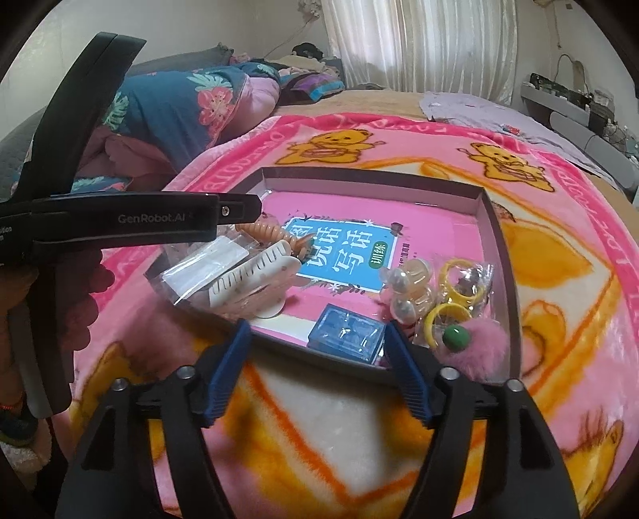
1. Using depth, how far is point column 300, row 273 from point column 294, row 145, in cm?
Just about 39.1 cm.
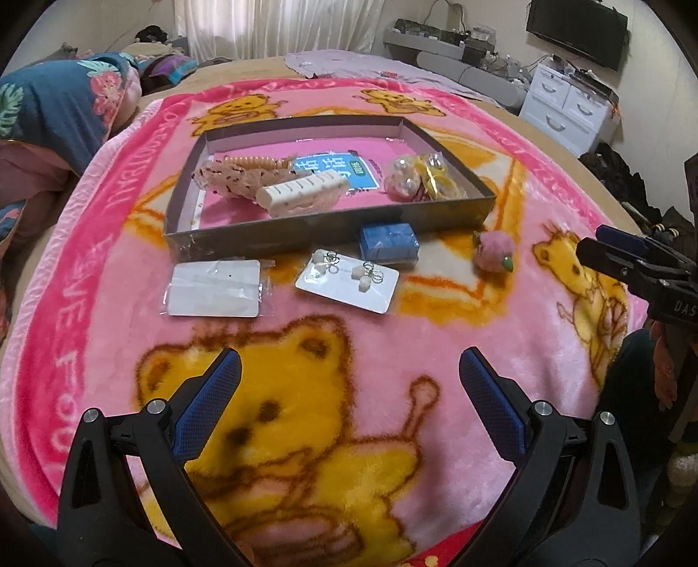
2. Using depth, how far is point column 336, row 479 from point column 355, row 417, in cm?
Just about 3.9 cm.
